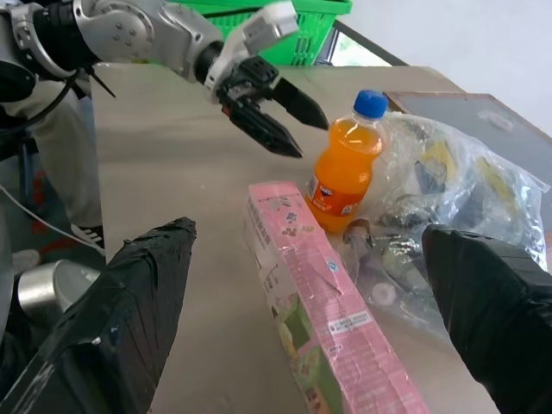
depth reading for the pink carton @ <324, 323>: 23.3 centimeters
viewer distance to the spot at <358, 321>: 23.7 centimeters
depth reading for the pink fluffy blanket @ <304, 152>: not in this picture
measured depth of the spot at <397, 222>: 29.5 centimeters
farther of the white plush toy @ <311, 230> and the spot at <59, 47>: not in view
